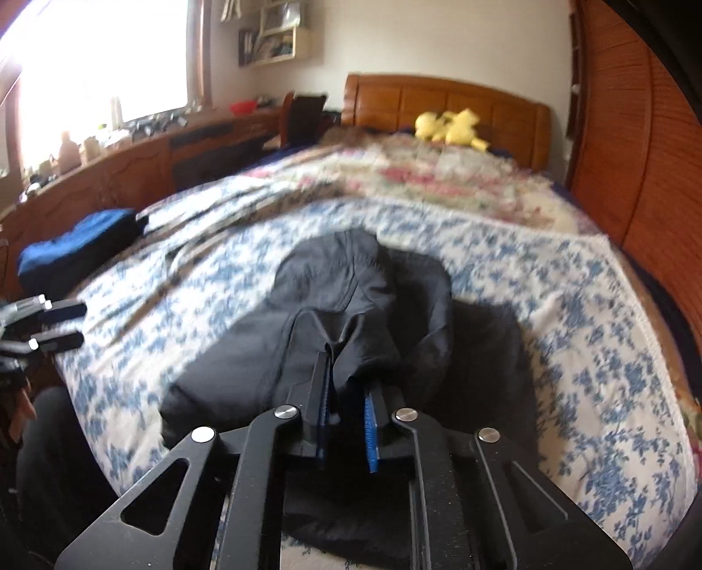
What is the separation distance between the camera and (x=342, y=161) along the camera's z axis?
107.0 centimetres

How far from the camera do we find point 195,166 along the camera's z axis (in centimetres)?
121.9

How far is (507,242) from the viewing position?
51.3 centimetres

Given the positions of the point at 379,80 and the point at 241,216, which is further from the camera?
the point at 379,80

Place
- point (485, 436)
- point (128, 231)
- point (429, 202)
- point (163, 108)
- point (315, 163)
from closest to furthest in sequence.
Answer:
point (485, 436) → point (128, 231) → point (429, 202) → point (315, 163) → point (163, 108)

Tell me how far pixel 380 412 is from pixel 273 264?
0.397 metres

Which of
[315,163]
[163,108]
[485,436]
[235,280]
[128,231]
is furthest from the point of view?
[163,108]

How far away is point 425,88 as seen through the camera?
1365 mm

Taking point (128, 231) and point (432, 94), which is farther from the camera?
point (432, 94)

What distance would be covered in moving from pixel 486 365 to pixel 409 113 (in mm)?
1797

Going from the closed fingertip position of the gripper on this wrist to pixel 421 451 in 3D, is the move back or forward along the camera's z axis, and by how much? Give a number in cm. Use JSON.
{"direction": "back", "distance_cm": 7.1}

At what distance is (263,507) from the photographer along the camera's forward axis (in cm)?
4.1

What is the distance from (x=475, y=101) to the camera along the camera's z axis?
1.276 m

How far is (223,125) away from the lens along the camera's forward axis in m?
1.282

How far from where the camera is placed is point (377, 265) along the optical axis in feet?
0.837

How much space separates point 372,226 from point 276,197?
9.89 inches

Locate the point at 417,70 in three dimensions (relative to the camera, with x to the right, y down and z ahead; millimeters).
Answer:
(509, -1518, 1353)

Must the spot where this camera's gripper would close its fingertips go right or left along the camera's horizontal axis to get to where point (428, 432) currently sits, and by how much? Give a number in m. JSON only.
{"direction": "right", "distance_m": 0.023}

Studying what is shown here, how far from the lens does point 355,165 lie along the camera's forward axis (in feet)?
3.361

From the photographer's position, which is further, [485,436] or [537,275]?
[537,275]

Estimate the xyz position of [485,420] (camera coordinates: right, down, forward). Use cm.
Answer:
(11.3, 10.5, 17.7)

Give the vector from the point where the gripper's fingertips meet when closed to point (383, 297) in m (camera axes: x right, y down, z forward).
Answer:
(0.031, -0.031, 0.090)

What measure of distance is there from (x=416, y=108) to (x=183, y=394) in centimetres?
191.7

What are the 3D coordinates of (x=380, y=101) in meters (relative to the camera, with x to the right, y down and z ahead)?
(0.250, -1.304, 1.515)

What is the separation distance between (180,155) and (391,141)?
45.87 inches

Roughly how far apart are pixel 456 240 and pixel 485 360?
0.348m

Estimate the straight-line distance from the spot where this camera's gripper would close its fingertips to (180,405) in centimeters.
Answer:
11.3
